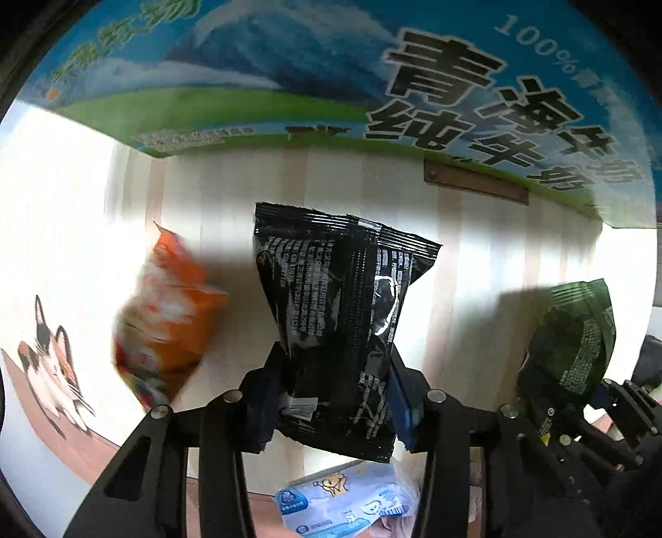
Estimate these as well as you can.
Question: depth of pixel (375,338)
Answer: Roughly 9.6 cm

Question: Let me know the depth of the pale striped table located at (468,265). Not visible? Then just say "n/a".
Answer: Roughly 10.4 cm

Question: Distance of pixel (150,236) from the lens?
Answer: Roughly 10.1 cm

